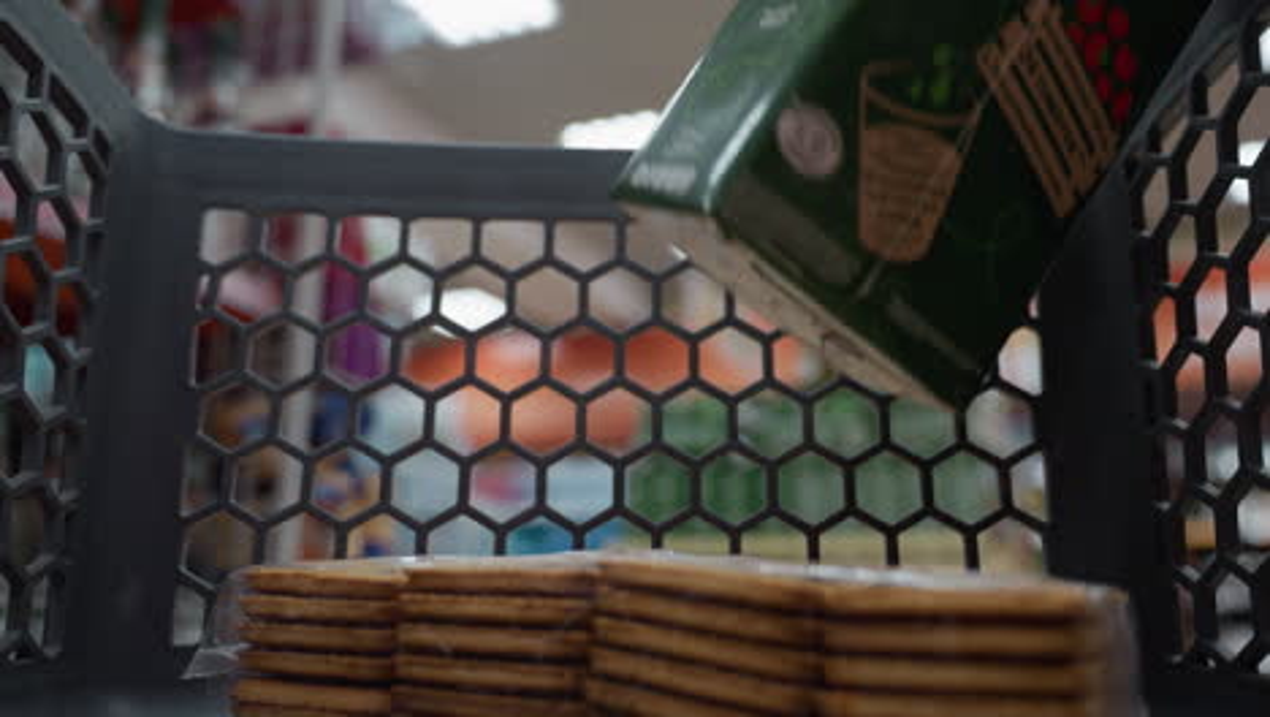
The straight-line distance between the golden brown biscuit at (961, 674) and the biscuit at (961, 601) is 0.6in.
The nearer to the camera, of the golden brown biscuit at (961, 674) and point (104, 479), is the golden brown biscuit at (961, 674).
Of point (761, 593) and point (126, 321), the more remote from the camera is point (126, 321).
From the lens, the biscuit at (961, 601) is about 13.1in away.
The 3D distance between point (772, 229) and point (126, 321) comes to 7.6in.
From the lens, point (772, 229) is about 14.2in away.
